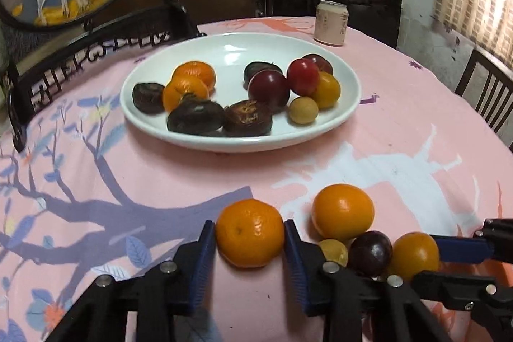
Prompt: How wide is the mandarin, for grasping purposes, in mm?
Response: 36 millimetres

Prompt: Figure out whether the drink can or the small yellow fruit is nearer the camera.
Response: the small yellow fruit

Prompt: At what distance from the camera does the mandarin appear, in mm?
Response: 107 millimetres

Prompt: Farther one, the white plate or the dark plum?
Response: the white plate

